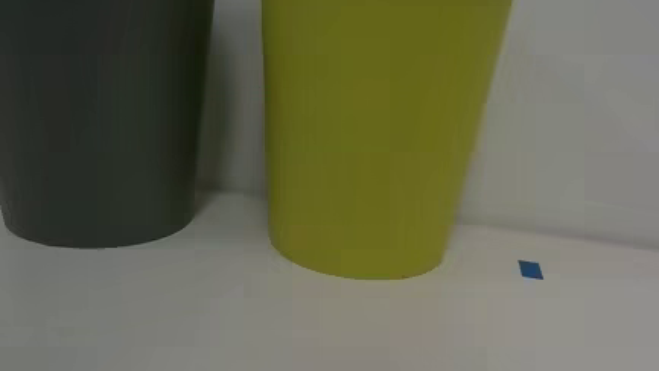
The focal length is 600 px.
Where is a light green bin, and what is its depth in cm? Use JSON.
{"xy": [379, 114], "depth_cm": 41.9}
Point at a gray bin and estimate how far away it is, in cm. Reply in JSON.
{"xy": [99, 91], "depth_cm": 42.2}
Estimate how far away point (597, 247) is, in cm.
61.2
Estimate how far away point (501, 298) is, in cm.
47.3
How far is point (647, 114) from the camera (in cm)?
57.2
